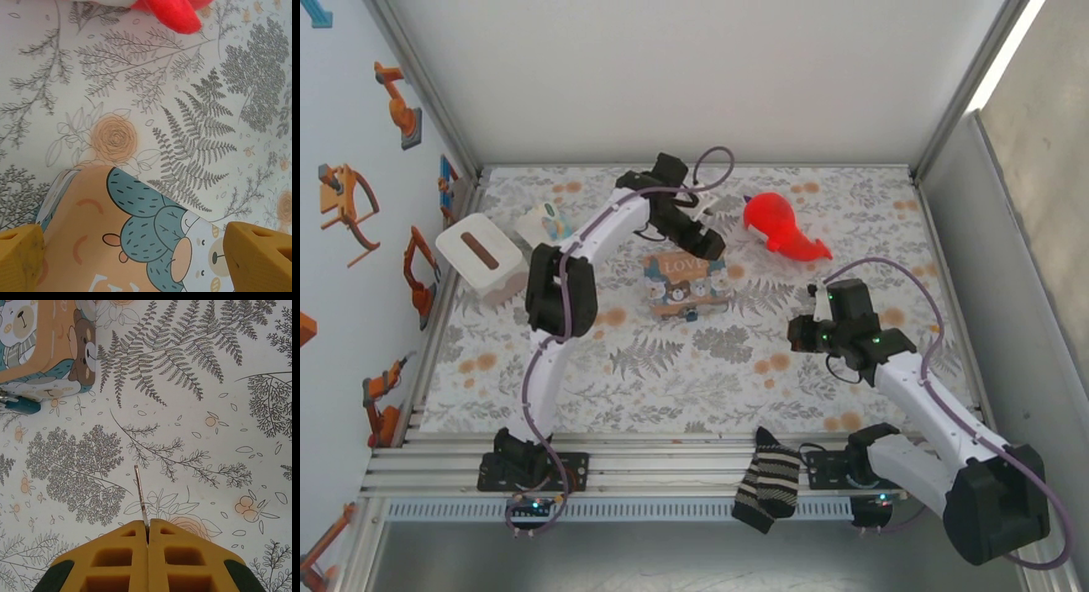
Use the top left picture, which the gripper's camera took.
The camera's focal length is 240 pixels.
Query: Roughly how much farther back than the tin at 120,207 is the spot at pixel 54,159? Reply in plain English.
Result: The extra depth of the spot at pixel 54,159 over the tin at 120,207 is 5.6 centimeters.
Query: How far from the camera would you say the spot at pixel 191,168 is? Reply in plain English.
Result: The spot at pixel 191,168 sits 22.9 centimeters from the camera.
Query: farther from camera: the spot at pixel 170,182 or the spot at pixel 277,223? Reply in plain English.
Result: Between the spot at pixel 170,182 and the spot at pixel 277,223, the greater distance from the camera belongs to the spot at pixel 277,223.
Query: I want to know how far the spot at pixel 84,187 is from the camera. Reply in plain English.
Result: The estimated depth of the spot at pixel 84,187 from the camera is 11.4 centimeters.
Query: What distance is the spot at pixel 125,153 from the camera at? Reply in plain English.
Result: The picture puts the spot at pixel 125,153 at a depth of 19.5 centimeters.
